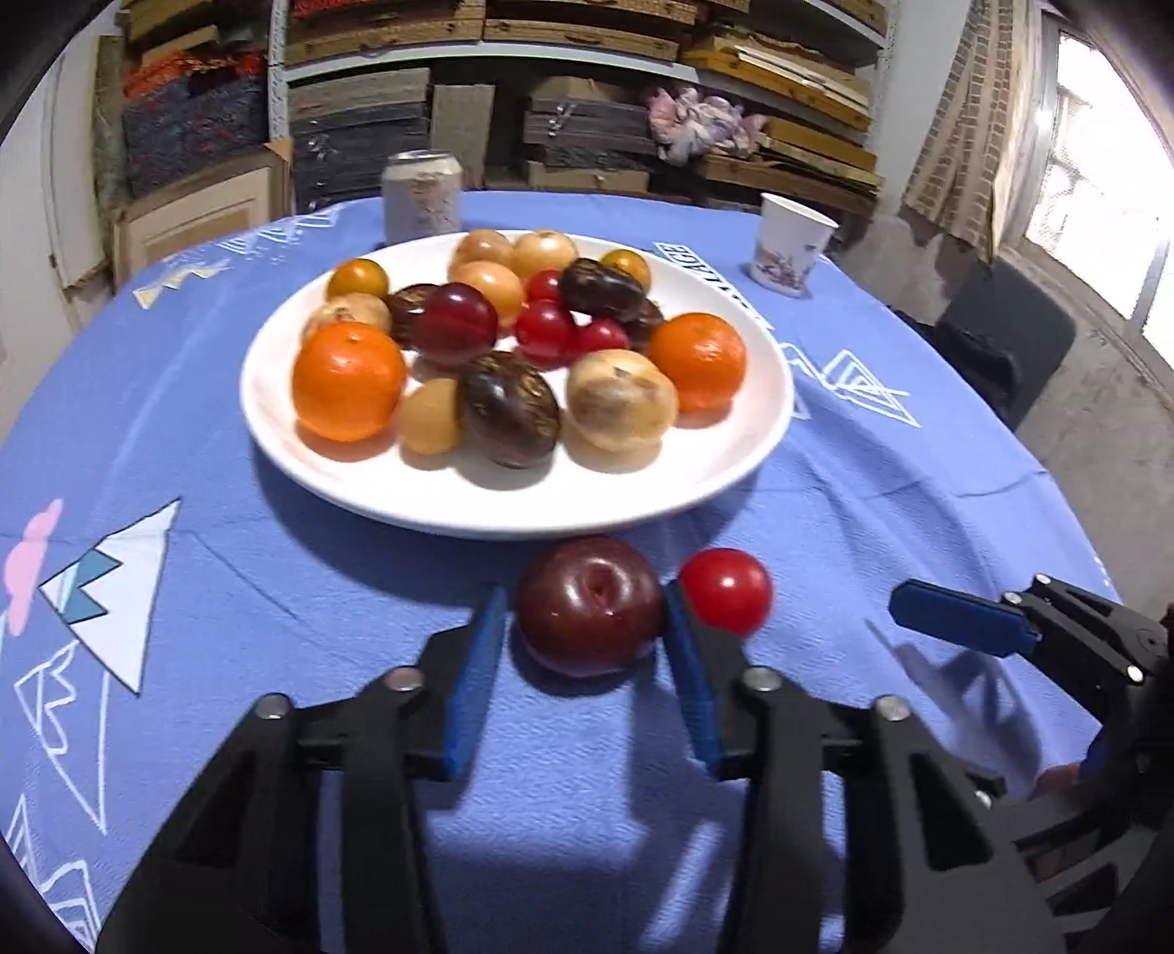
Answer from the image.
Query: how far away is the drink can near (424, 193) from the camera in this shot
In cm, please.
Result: Roughly 27.4 centimeters.
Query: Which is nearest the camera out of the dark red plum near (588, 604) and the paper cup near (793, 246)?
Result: The dark red plum, by the look of it.
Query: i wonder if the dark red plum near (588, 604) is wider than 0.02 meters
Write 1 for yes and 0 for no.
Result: 1
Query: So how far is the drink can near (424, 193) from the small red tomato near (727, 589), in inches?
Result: Roughly 13.0 inches in a straight line.
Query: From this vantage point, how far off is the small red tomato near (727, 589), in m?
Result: The camera is 0.123 meters from the small red tomato near (727, 589).
